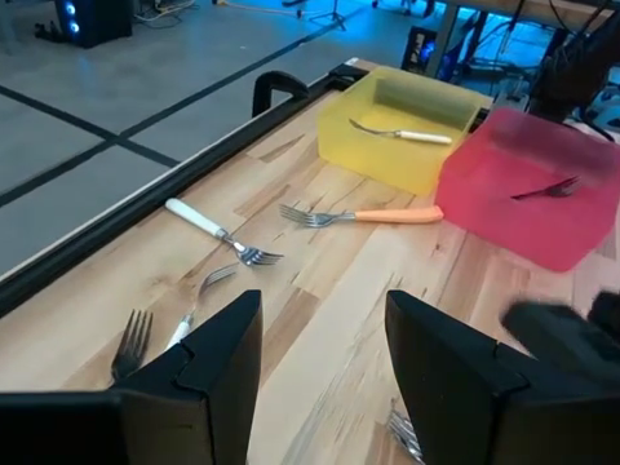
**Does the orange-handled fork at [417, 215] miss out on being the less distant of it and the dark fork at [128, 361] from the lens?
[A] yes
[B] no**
A

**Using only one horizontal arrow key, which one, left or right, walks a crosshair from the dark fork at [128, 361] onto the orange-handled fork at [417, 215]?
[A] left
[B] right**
B

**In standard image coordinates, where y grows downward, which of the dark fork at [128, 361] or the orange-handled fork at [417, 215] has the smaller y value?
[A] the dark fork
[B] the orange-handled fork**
B

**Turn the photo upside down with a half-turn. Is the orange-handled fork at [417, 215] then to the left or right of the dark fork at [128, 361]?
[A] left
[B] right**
A

